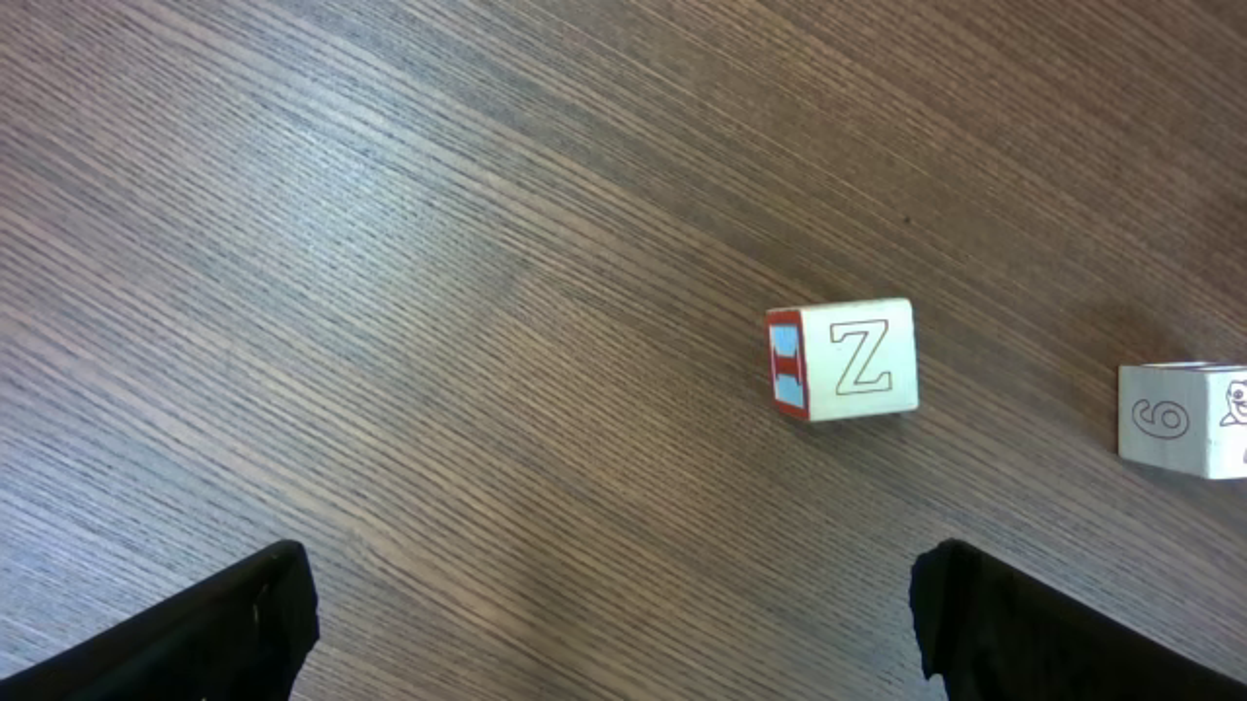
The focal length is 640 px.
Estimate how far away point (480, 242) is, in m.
0.184
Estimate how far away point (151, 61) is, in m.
0.175
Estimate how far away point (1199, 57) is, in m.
0.202
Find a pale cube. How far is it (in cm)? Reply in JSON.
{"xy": [842, 343], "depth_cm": 16.3}
